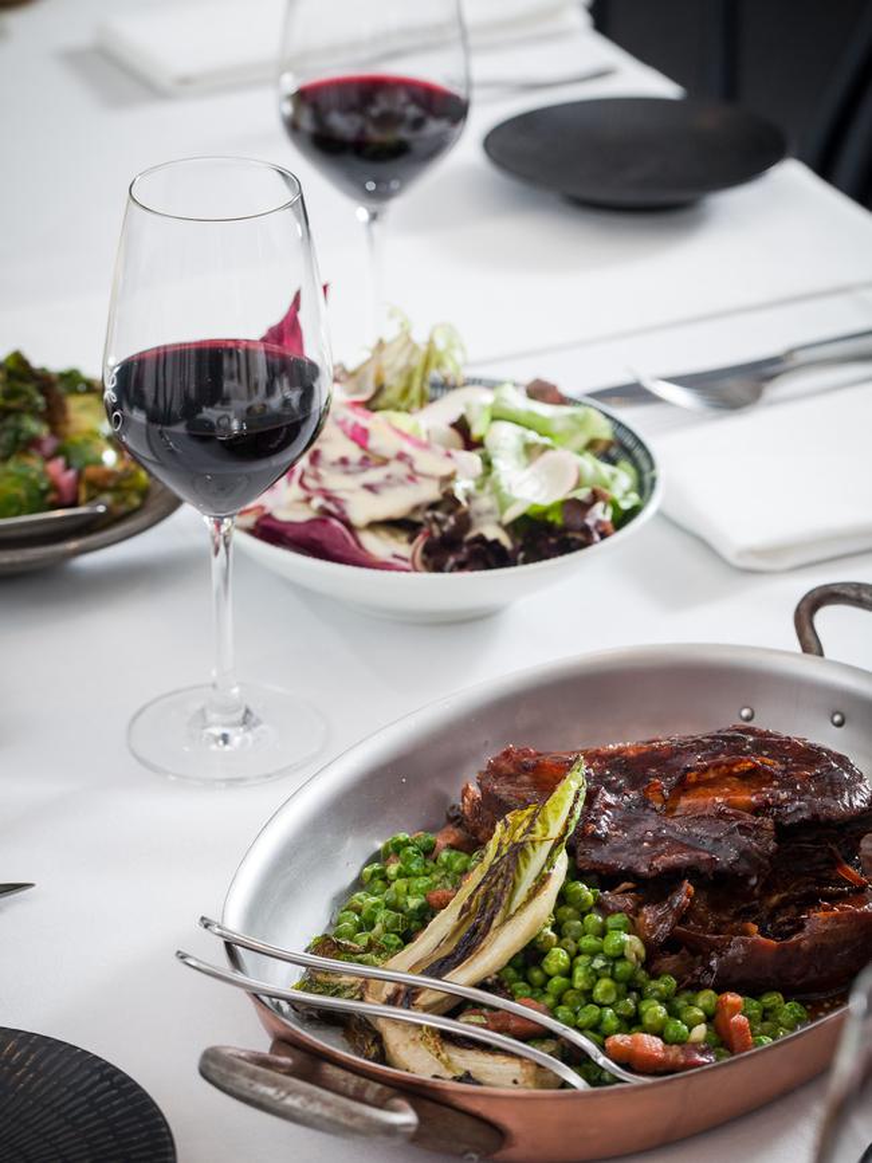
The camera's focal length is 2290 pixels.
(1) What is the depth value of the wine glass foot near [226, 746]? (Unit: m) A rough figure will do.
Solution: 0.88
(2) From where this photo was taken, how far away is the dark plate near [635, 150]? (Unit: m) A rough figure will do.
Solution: 1.38
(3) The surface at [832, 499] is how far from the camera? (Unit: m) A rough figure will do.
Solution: 1.02
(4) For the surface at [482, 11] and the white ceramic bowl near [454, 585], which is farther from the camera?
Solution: surface at [482, 11]
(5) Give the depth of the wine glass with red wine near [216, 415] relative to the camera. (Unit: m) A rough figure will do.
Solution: 0.81
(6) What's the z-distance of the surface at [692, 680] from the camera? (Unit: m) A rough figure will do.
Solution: 0.86
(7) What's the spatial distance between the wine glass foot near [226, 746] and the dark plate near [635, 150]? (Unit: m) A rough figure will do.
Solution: 0.63
